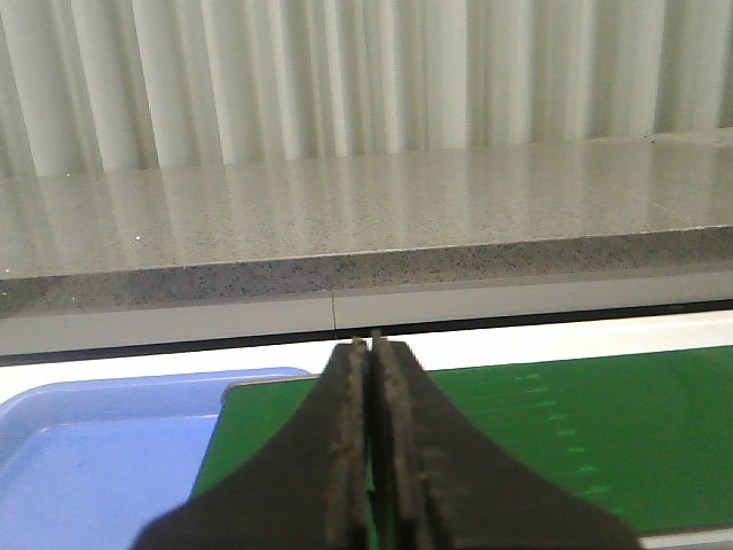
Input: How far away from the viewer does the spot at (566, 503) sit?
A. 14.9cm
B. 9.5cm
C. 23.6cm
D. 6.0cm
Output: D. 6.0cm
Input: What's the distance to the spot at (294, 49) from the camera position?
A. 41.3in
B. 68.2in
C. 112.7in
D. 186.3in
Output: A. 41.3in
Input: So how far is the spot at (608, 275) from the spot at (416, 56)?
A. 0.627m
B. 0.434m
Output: A. 0.627m
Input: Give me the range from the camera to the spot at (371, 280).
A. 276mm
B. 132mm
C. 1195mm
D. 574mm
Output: D. 574mm
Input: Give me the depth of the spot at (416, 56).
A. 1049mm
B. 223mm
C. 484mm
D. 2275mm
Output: A. 1049mm
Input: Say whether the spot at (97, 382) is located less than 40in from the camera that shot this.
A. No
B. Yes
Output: B. Yes
